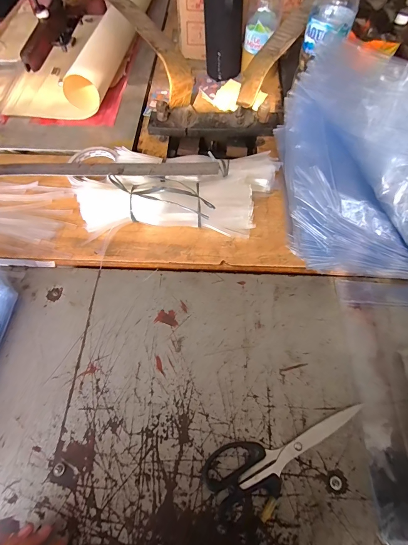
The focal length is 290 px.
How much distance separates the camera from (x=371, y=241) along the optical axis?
365mm

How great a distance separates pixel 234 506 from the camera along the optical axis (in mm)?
298

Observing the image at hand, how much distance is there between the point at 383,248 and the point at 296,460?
0.279m

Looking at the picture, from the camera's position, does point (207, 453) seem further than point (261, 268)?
No

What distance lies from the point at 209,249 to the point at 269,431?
0.249m

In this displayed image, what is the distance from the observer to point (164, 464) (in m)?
0.315

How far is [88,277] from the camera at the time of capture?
42.4 centimetres

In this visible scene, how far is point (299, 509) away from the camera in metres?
0.295

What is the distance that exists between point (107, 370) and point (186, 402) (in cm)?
10.7

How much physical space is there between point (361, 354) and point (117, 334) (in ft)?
1.039

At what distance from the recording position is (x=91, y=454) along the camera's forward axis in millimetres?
319

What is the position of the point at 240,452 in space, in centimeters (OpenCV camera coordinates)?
(4.1, 20.0, 31.9)

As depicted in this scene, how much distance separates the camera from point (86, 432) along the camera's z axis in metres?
0.328

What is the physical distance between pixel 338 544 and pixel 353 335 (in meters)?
0.217

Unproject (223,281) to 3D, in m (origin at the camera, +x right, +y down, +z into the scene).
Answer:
(0.028, 0.013, 0.419)

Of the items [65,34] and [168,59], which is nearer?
[168,59]

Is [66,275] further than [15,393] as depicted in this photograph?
Yes

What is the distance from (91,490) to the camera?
30.4 cm

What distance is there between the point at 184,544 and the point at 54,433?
7.07 inches

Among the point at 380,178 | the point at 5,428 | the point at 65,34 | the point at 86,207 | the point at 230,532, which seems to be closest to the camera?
the point at 230,532

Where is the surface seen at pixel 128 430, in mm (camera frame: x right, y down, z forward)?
(-87, 181, 329)

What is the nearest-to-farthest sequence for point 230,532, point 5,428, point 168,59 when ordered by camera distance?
point 230,532
point 5,428
point 168,59

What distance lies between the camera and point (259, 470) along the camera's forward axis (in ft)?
1.008
